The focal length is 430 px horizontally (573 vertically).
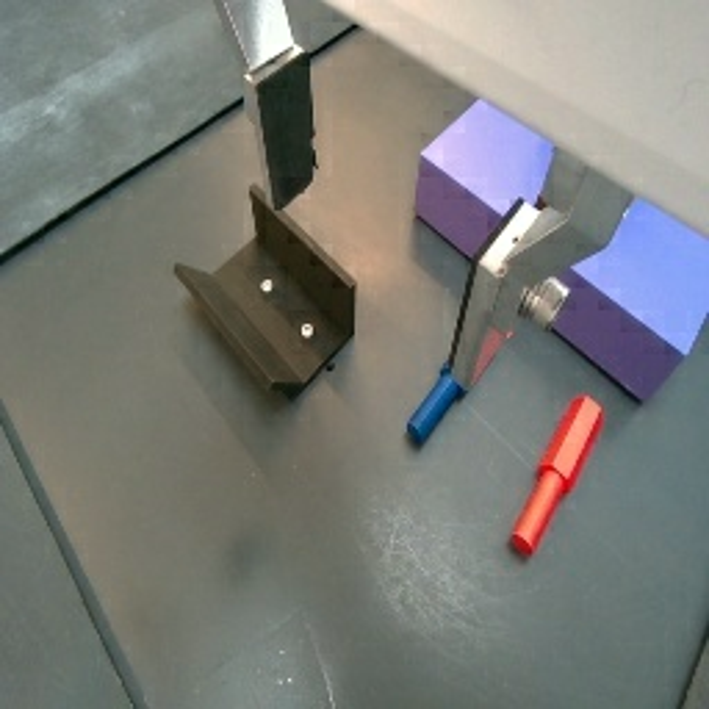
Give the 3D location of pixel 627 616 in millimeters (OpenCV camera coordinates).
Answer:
(174, 123, 266)

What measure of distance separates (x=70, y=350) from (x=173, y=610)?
18.9 cm

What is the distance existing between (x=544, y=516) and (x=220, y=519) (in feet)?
0.699

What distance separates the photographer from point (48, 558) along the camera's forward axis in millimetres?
267

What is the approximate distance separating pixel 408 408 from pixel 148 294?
0.774 ft

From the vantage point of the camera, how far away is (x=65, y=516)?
0.291 metres

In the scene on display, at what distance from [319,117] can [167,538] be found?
14.46 inches

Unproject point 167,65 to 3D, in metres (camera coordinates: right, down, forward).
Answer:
(-0.190, -0.229, 0.453)

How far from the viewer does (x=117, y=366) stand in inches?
13.52

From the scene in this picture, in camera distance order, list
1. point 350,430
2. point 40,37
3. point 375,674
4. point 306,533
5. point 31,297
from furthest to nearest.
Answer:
1. point 40,37
2. point 31,297
3. point 350,430
4. point 306,533
5. point 375,674

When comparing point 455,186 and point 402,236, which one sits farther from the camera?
point 402,236

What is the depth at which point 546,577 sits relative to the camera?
276 millimetres

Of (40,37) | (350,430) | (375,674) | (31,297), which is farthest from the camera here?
(40,37)

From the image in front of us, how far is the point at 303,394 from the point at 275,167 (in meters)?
0.186

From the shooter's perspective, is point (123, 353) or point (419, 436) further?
point (123, 353)

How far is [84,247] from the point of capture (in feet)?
1.308

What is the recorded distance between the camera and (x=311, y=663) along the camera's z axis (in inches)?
10.01

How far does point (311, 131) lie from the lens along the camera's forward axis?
6.70 inches

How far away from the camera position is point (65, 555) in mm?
281

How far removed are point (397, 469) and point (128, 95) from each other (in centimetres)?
38.6

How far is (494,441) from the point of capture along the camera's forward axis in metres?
0.317

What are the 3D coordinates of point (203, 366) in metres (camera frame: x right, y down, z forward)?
(-0.114, 0.008, 0.344)

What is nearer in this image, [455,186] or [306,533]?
[306,533]
